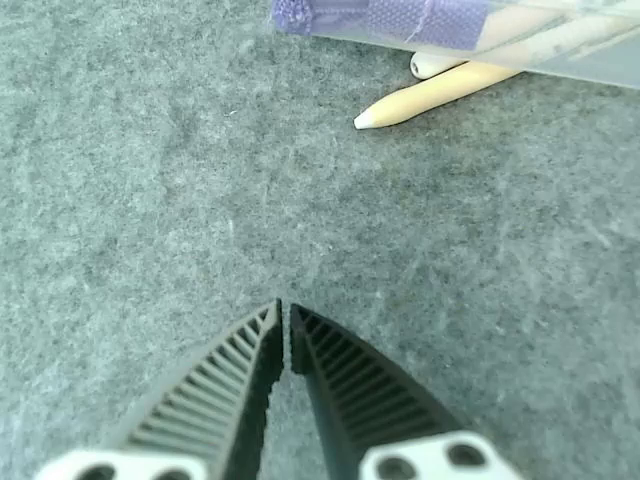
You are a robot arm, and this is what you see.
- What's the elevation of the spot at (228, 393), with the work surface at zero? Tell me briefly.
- Measured up from the work surface, the spot at (228, 393) is at 58 mm.
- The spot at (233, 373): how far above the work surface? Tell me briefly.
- Relative to the work surface, the height of the spot at (233, 373) is 52 mm.
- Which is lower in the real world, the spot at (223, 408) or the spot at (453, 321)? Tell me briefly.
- Of the spot at (223, 408) and the spot at (453, 321), the spot at (453, 321) is lower.
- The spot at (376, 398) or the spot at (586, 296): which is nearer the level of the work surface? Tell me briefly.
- The one that's lower is the spot at (586, 296).
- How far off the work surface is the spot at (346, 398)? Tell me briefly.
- Measured up from the work surface, the spot at (346, 398) is at 59 mm.
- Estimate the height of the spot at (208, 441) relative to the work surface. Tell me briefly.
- The spot at (208, 441) is 69 mm above the work surface.
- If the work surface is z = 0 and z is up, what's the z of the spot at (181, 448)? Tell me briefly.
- Relative to the work surface, the height of the spot at (181, 448) is 71 mm.
